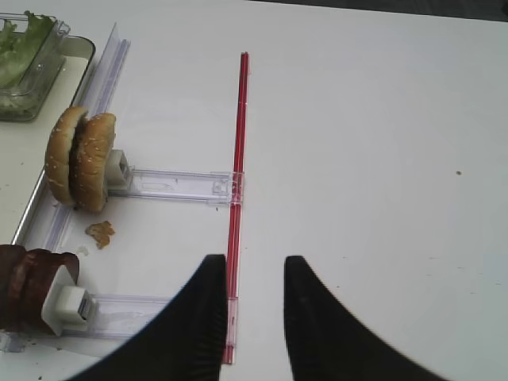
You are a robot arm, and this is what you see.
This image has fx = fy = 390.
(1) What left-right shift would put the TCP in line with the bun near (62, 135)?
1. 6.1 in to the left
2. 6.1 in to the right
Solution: 1
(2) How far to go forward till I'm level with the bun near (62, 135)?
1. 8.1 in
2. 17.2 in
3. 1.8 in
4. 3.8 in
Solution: 1
